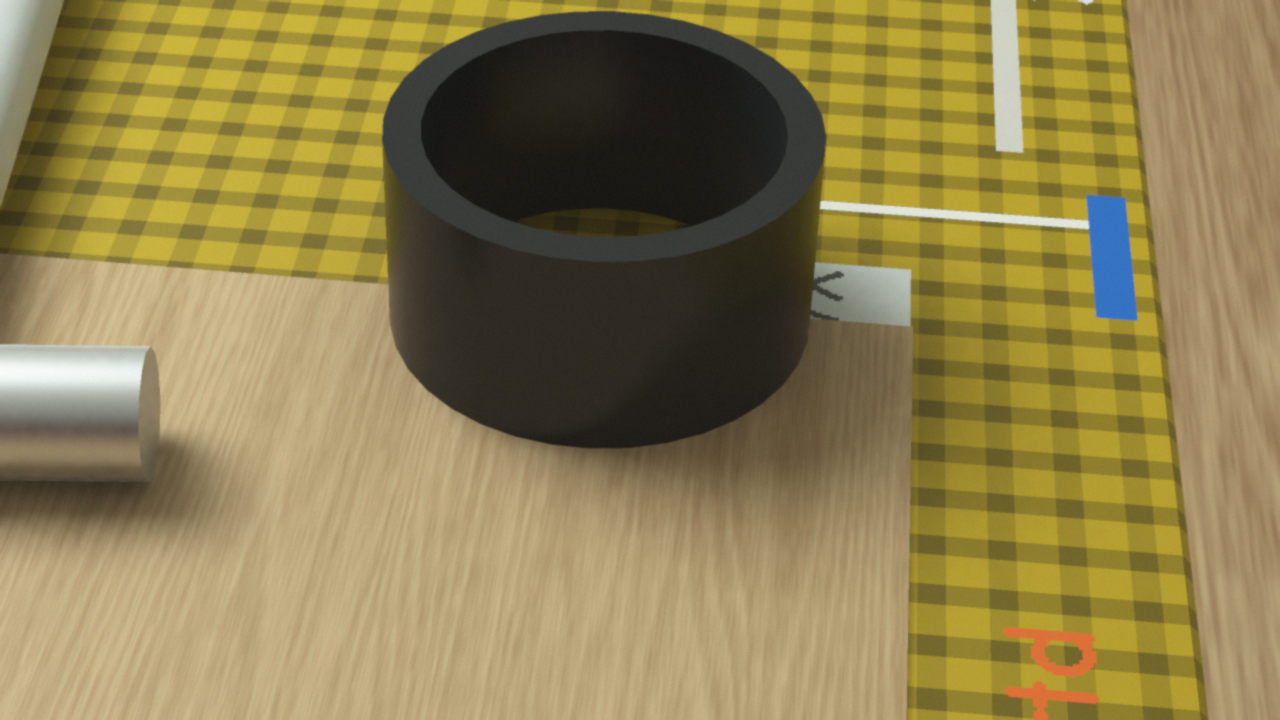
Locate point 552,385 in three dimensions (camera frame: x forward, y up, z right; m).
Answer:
(0.512, -0.005, -0.018)

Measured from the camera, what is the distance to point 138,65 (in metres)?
0.629

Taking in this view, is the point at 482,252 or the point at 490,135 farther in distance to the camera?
the point at 490,135

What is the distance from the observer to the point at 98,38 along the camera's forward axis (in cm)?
63.8

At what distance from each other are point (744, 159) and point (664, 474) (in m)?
0.081

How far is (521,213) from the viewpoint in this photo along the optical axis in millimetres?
582

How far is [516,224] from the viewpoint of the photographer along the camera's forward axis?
50.0 cm

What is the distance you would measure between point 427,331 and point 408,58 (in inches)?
5.19

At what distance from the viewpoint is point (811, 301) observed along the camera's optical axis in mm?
548

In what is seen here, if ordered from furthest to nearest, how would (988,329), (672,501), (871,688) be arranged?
(988,329)
(672,501)
(871,688)

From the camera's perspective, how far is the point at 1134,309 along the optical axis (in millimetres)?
565

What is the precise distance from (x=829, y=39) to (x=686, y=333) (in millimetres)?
165

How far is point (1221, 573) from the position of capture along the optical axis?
164.0 centimetres

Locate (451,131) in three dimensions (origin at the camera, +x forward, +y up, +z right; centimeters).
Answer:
(55.0, 4.9, -4.1)

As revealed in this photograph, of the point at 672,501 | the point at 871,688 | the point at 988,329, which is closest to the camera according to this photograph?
the point at 871,688

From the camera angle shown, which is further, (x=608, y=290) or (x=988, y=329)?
(x=988, y=329)

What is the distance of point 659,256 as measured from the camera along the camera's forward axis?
0.493 m

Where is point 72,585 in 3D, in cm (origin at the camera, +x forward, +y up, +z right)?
(48.7, -4.3, -10.8)

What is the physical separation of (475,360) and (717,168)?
84 millimetres

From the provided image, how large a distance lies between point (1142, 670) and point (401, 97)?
19.2cm

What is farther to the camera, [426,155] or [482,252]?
[426,155]

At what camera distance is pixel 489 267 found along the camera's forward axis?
500 mm

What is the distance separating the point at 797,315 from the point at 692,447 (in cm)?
3.6
